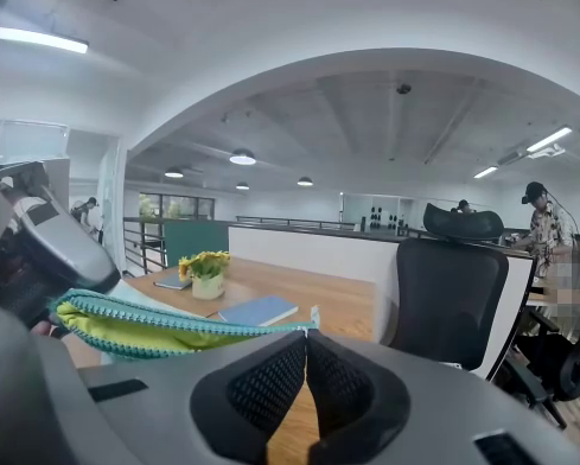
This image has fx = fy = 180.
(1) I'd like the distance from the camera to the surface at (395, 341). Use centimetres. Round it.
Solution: Approx. 60 cm
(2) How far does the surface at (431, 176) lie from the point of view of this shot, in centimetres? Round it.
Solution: Approx. 422 cm
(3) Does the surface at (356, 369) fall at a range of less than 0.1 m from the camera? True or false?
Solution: True
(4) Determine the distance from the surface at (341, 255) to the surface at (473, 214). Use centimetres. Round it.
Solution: Approx. 62 cm
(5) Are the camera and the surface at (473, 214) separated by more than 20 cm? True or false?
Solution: True
